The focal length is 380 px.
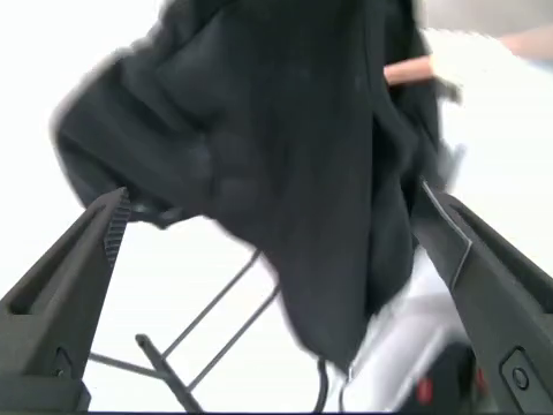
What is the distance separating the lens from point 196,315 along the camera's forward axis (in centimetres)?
122.9

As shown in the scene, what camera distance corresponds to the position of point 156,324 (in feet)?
4.091

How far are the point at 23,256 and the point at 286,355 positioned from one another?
0.964m

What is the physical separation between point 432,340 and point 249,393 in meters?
0.544

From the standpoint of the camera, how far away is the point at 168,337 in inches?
47.69

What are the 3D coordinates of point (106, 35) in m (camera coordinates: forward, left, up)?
(1.055, 0.501, 0.510)

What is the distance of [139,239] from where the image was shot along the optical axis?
1.431m

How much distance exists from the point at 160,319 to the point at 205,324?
171mm

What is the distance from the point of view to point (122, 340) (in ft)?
4.067

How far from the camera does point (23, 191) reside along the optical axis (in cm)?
112.0

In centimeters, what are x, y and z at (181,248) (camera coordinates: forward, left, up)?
(138.0, 35.8, -15.4)

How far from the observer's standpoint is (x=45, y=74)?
99.1 centimetres

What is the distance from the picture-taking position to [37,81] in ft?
3.235

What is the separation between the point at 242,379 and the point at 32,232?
86.7 centimetres

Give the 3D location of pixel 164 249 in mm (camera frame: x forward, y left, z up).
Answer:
(1393, 428, -160)

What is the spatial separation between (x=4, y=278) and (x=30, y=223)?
0.221 m

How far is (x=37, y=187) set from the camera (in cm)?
114.6

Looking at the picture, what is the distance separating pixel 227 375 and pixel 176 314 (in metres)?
0.276
